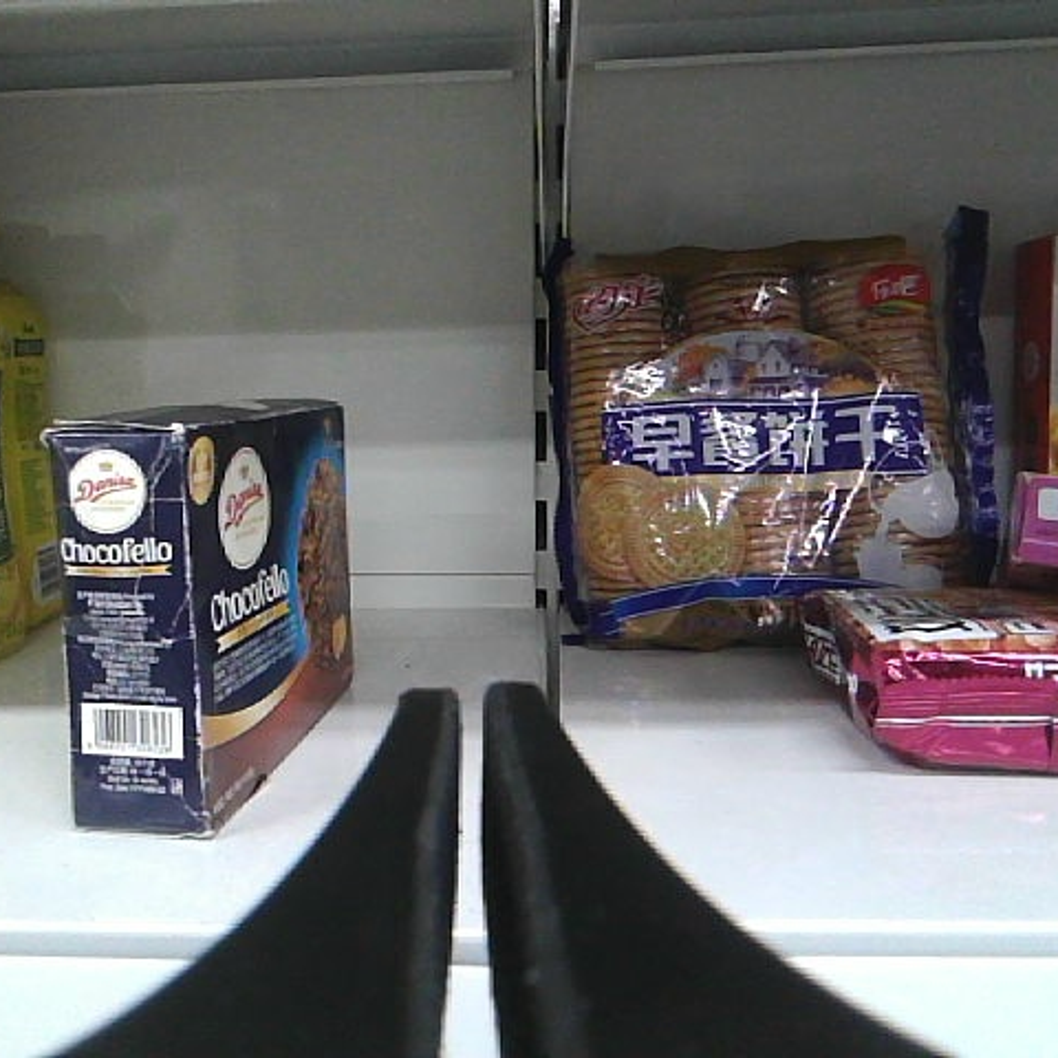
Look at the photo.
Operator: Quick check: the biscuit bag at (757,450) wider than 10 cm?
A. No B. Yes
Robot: B
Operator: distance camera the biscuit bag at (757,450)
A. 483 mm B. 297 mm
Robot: A
